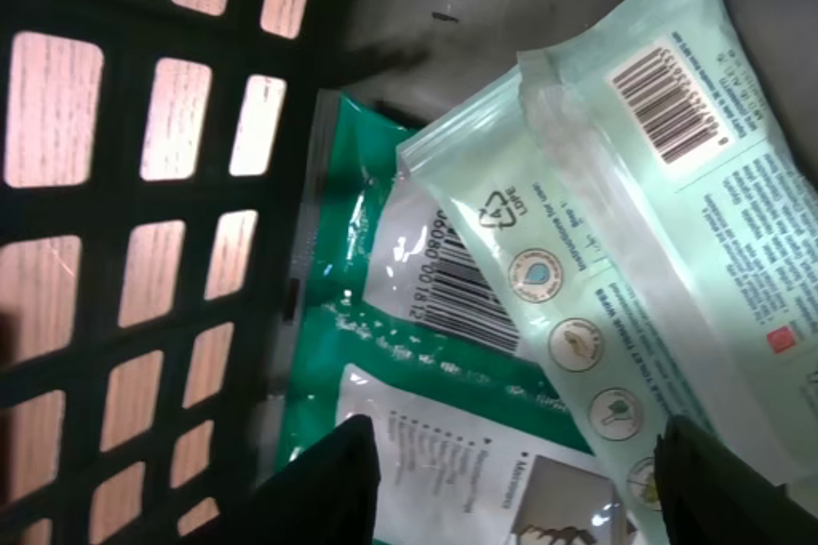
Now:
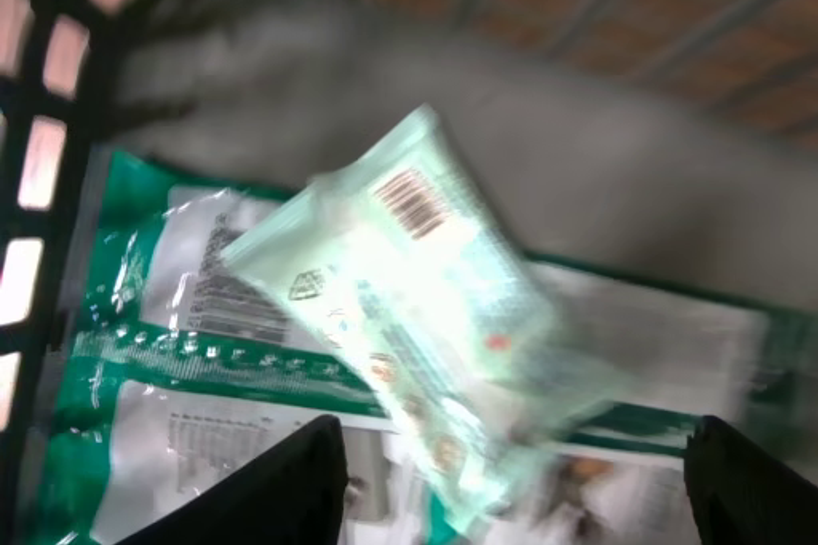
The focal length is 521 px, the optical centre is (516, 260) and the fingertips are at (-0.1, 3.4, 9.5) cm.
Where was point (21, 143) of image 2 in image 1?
[235, 98]
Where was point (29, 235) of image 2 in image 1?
[242, 208]
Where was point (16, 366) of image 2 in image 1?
[231, 335]
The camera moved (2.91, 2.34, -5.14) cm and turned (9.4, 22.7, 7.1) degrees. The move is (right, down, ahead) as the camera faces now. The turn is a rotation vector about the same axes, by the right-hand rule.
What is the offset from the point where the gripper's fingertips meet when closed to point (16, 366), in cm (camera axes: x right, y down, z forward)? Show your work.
Same point in image 1: (231, 335)
Lens distortion: small
Corrected for the turn = (231, 335) rotated by (-9.4, -22.7, -7.1) degrees = (-141, 547)
Shift in y = 547 - 366 = 181 px
Pixels from centre = 547 - 260 = 287 px
Depth = (focal length × move down - pixels from centre × move ahead) / shift = (521 × 2.34 - 287 × (-5.14)) / 181 = (1219.14 - (-1475.18)) / 181 = 2694.32 / 181 = 14.9 cm
Right of the camera ≈ -14.5 cm
Down from the camera ≈ 3.1 cm
Offset = (right, down, depth) - fingertips = (-14.5, 3.1, 14.9) - (-0.1, 3.4, 9.5) = (-14.4, -0.3, 5.4) cm
If I closed now, would that point be between the fingertips? no
